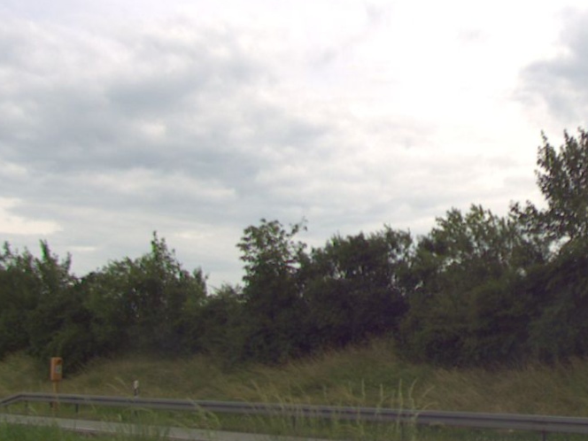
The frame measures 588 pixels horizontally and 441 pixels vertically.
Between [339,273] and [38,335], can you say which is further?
[38,335]

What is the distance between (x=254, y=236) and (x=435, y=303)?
8.72 meters

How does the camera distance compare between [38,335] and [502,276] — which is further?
[38,335]

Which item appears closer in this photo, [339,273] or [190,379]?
[339,273]

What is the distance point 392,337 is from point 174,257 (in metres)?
14.3

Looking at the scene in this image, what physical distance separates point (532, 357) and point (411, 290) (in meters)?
6.47

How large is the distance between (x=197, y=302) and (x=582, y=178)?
1790cm

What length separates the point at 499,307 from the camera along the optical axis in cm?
2515

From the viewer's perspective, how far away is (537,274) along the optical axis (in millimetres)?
25273

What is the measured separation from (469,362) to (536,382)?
3678 millimetres

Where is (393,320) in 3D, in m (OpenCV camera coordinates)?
(3.61, 3.45, 31.52)

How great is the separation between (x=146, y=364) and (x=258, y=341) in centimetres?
905

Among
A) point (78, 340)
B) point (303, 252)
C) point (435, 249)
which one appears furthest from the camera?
point (78, 340)

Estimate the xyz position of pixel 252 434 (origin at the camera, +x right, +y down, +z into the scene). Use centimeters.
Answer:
(-111, 558, 2360)

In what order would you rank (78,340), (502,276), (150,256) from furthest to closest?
(78,340) > (150,256) > (502,276)

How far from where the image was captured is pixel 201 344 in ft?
121

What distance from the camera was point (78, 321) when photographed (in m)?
45.5

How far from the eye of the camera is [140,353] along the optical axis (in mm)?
40558

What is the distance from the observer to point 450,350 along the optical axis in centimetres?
2737

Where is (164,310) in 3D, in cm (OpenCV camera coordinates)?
(-593, 412, 4210)

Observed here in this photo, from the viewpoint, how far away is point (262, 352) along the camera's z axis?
33.3 m

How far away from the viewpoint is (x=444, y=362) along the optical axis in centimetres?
2704

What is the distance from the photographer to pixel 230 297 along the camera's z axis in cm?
3863
